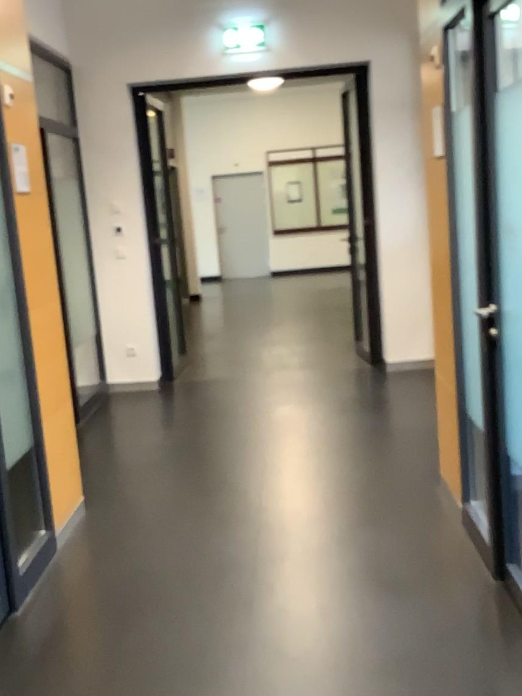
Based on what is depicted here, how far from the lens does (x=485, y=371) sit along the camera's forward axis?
3.63 m

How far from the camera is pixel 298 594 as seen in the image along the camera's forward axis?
3621 mm

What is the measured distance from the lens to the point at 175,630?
3.39m

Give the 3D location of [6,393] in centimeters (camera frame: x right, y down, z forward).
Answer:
(-104, 19, 401)

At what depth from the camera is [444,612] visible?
337 centimetres

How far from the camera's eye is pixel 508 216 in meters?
3.32

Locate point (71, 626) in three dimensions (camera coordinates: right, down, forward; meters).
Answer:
(-0.68, 1.00, 3.50)

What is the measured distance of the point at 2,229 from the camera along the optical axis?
4.07m

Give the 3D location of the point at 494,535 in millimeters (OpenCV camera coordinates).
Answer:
(902, 722, 3777)

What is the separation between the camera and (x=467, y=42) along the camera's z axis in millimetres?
3372

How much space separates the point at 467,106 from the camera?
11.2ft

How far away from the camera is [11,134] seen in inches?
162
